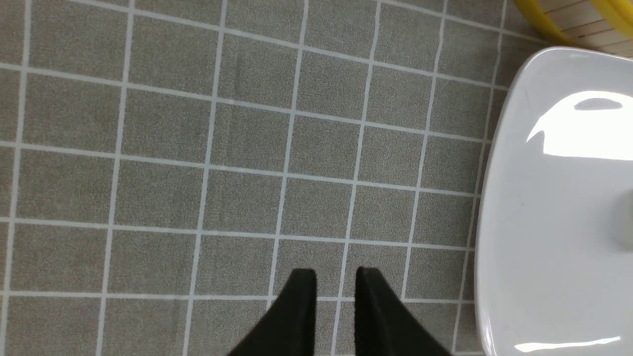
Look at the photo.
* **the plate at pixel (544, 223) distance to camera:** 13.4 in
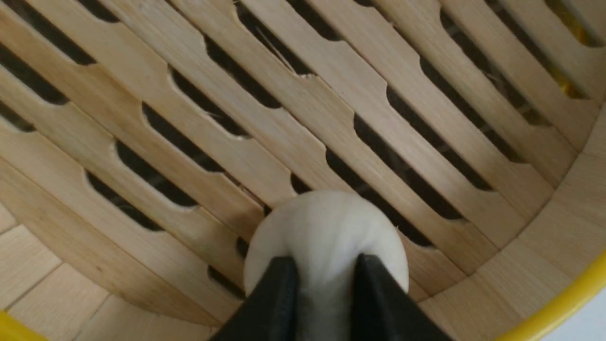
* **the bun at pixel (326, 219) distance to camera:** 4.4 in
